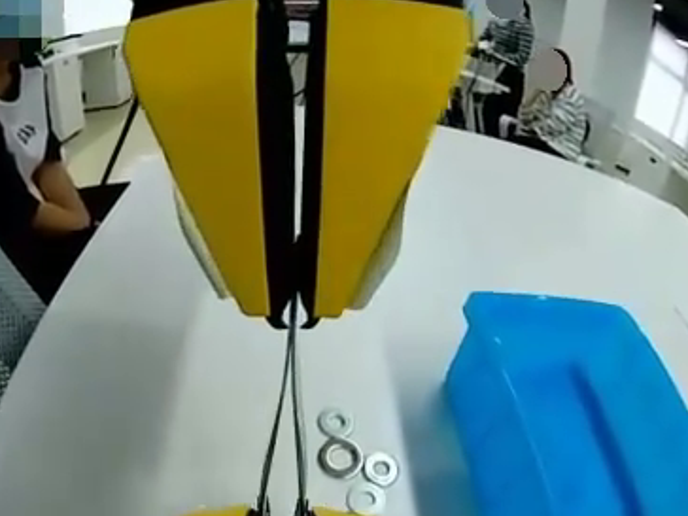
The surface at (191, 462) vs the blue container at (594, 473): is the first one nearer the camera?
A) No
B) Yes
B
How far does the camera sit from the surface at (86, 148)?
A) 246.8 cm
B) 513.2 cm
A
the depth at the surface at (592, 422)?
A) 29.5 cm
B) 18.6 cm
B
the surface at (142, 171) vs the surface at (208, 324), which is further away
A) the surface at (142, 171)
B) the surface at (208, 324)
A
